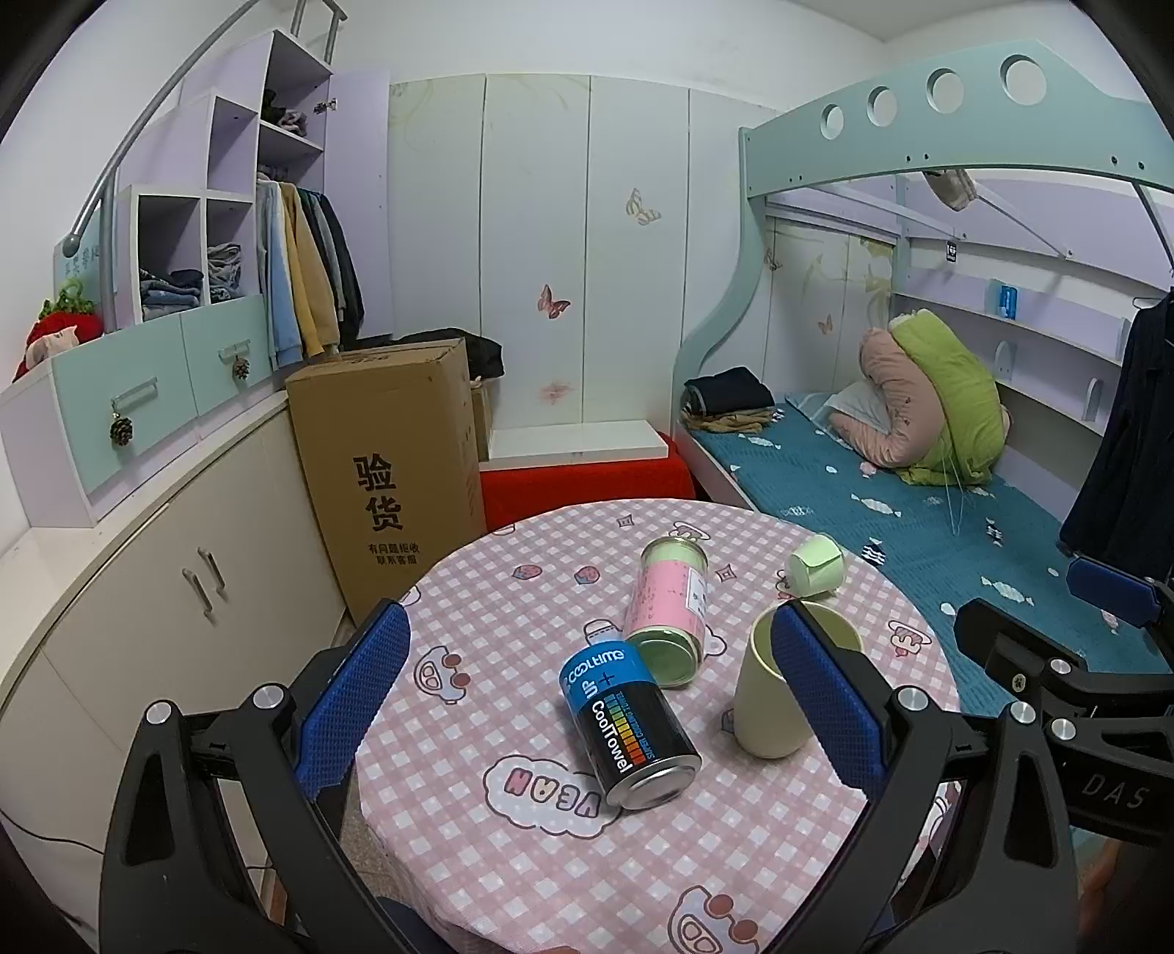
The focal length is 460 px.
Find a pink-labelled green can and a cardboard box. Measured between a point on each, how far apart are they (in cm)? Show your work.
Pink-labelled green can: at (666, 614), depth ≈ 34.1 cm
Cardboard box: at (486, 419), depth ≈ 156.1 cm
Offset in the image plane ≈ 51.9 cm
Depth offset = 156.1 − 34.1 = 122.0 cm
Distance = √(offset in the image plane² + depth offset²) = √(51.9² + 122.0²) = 132.6 cm
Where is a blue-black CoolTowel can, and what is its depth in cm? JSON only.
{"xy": [642, 753], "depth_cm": 23.1}
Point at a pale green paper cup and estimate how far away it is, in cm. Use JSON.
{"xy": [772, 726], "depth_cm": 25.0}
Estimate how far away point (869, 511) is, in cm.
113.2
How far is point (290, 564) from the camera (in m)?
0.975
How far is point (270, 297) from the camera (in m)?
0.956
